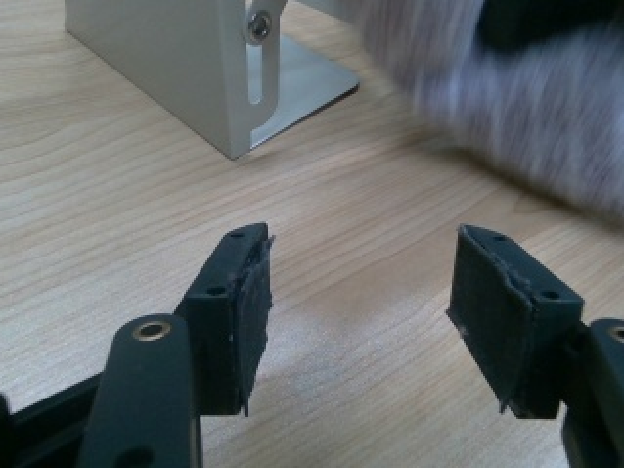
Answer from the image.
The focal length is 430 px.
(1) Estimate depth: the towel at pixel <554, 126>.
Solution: 148 millimeters
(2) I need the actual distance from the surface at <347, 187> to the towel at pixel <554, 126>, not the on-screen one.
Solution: 77 millimeters
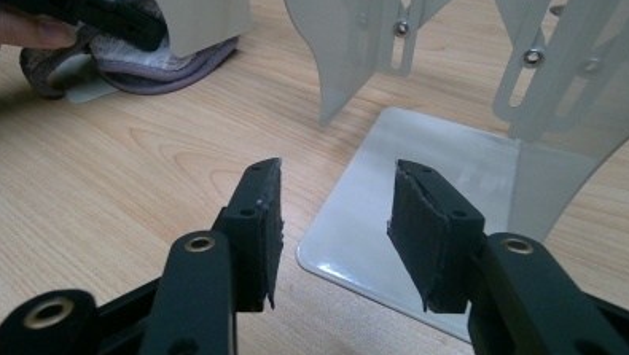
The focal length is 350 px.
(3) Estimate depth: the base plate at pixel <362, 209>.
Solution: 176 millimeters
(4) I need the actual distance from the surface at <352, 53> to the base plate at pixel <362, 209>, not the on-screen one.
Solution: 94 millimeters
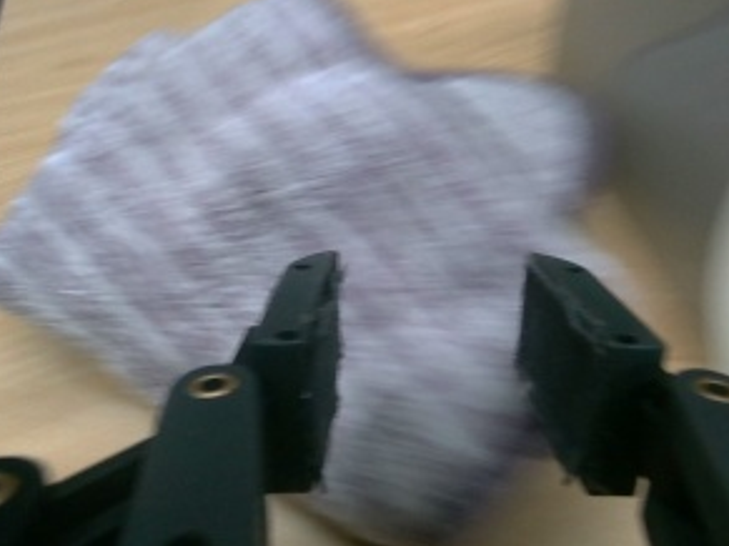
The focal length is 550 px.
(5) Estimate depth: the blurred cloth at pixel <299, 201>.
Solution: 168 millimeters
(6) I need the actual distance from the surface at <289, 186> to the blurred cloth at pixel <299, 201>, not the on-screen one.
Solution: 6 millimeters
